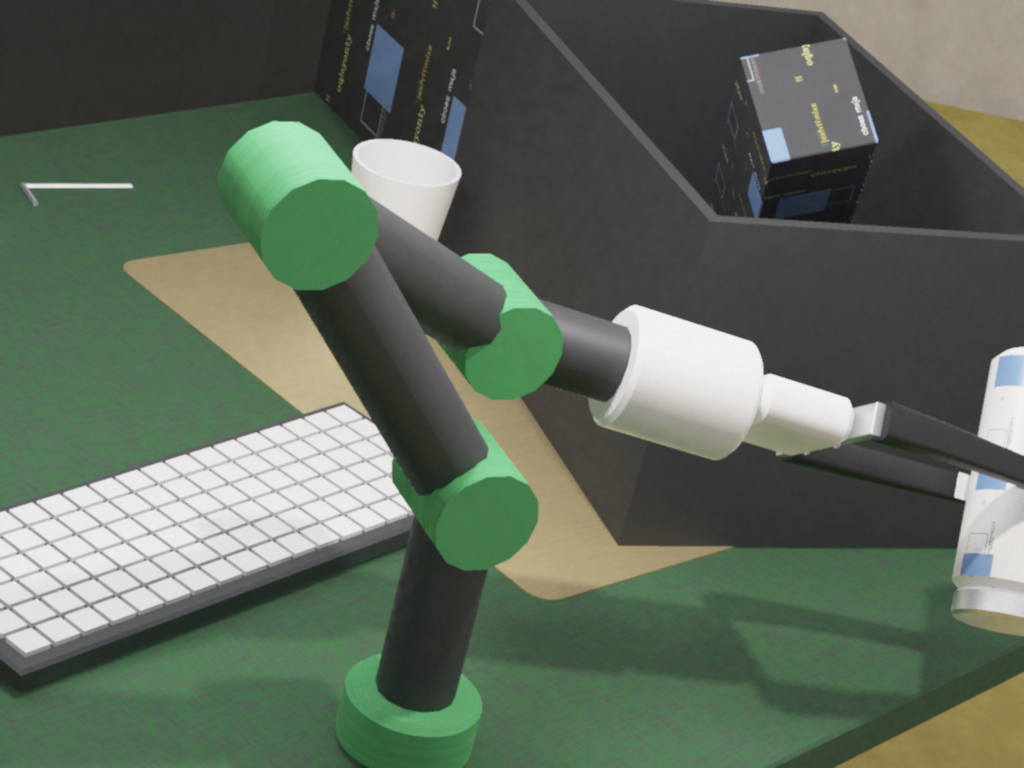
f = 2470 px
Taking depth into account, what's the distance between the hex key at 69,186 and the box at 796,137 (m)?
0.56 m
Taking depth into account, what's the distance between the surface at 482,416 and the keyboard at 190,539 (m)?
0.30 m
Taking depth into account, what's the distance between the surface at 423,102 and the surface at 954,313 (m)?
0.54 m
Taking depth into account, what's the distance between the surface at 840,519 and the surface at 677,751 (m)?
0.28 m
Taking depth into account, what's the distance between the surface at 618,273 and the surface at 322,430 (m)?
0.21 m
